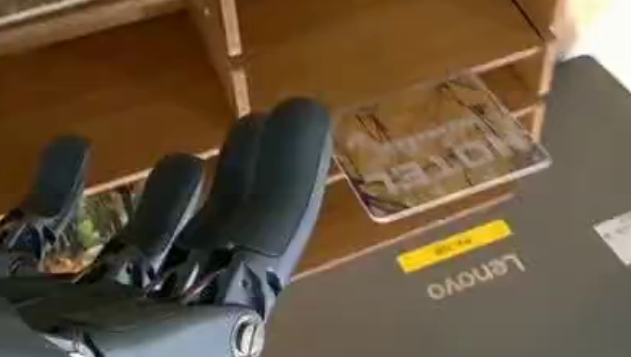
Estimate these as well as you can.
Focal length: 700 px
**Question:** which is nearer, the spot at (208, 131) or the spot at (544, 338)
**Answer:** the spot at (208, 131)

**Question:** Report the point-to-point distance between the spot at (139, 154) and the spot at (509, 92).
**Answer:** 12.3 cm

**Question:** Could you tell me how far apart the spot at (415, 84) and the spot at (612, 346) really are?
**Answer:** 25.6 cm

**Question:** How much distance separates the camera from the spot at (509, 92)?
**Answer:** 24.2 cm

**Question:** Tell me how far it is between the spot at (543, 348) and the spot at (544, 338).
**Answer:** 0.6 cm

